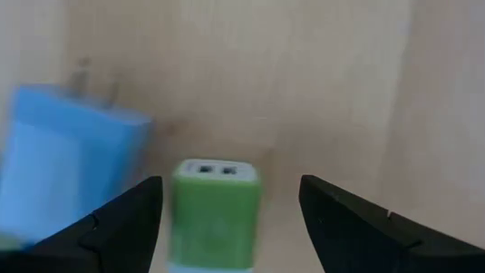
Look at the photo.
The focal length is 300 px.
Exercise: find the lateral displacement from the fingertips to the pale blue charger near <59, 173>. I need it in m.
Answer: left 0.062 metres
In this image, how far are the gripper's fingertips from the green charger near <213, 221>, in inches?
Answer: 0.7 inches
